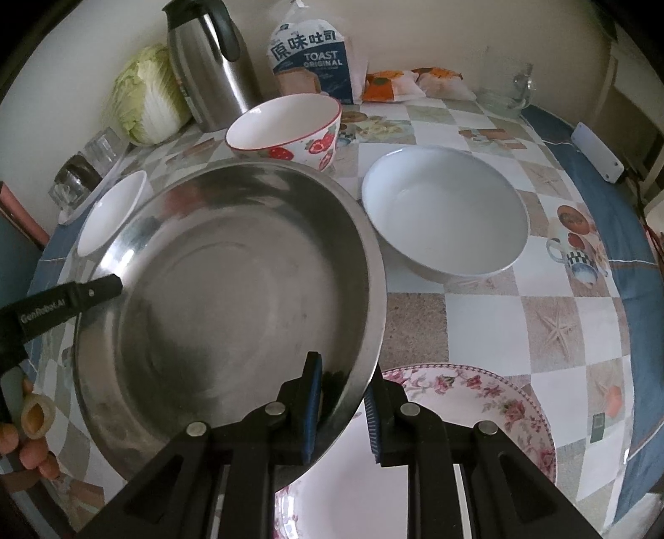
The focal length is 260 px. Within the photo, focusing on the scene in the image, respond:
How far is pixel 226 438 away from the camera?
63 mm

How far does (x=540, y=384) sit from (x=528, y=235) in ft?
0.354

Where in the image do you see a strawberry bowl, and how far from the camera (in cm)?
(290, 130), 26.1 cm

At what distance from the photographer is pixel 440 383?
0.127 metres

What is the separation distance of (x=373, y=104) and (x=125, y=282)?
384 millimetres

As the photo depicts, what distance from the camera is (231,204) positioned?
0.194m

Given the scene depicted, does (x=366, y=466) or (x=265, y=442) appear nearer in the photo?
(x=265, y=442)

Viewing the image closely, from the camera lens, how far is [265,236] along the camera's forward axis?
179 mm

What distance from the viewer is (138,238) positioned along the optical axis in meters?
0.181

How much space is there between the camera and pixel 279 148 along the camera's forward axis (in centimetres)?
18.9

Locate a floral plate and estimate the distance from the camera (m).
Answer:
(501, 399), 0.113 m

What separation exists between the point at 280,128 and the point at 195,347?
0.788 feet

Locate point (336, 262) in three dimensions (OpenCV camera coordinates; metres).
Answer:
(0.003, -0.004, 0.152)

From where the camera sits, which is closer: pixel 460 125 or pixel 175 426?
pixel 175 426

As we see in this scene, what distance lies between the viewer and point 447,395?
0.128 m

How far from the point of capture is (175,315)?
0.161 meters

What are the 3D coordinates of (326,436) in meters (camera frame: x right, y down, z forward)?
(-0.002, 0.064, 0.084)

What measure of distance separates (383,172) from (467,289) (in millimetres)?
105

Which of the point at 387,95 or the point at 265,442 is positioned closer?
the point at 265,442
